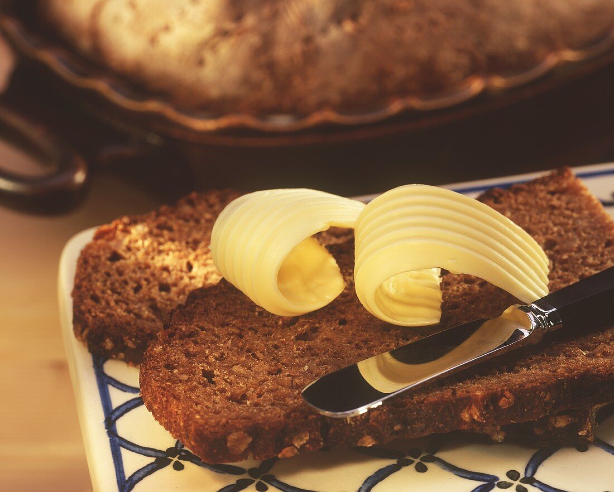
The slice of rye bread at (143, 274) sits 30.4 centimeters from the camera.
In the depth comparison of the spot at pixel (100, 294) and the curled butter roll at (433, 245), the closer one is the curled butter roll at (433, 245).
The estimated depth of the spot at pixel (421, 130) from the camera is 36.8 centimeters.
From where the picture was taken, the spot at pixel (436, 379) is about 25.3 centimeters away.
